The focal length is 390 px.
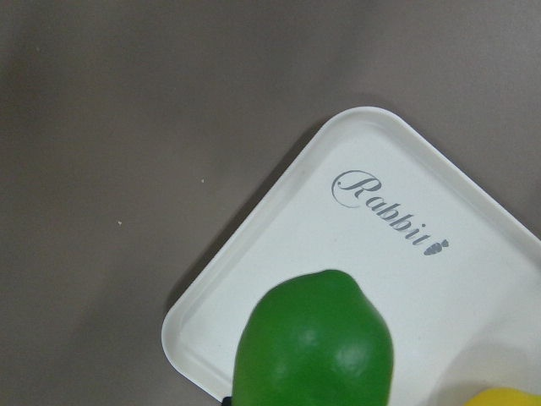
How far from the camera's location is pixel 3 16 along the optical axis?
9.48 inches

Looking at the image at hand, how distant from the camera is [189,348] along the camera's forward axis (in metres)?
0.279

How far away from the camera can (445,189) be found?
257 mm

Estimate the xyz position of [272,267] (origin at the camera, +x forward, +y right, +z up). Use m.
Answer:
(0.268, 0.001, -0.042)

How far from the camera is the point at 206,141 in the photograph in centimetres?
25.4

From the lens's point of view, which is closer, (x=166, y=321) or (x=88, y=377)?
(x=166, y=321)

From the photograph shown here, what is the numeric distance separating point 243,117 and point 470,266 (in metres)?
0.182

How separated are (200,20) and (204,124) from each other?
0.062 metres

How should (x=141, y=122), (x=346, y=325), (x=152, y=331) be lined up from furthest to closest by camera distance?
(x=152, y=331) > (x=141, y=122) > (x=346, y=325)

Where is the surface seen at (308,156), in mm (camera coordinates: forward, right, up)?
(247, 24, 30)

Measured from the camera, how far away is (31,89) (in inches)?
9.80

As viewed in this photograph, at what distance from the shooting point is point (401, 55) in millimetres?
244

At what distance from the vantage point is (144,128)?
0.830 feet

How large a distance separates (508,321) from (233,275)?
0.194m

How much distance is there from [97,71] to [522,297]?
0.320 m

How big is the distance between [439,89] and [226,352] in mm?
226

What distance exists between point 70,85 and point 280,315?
20.9 cm

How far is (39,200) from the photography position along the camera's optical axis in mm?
262

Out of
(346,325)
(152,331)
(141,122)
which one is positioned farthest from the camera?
(152,331)

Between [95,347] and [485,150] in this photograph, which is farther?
[95,347]

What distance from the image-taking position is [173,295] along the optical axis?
27.4 cm

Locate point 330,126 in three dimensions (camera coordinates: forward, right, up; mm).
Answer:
(238, 36, 48)

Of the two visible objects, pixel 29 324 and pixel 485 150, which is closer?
pixel 485 150
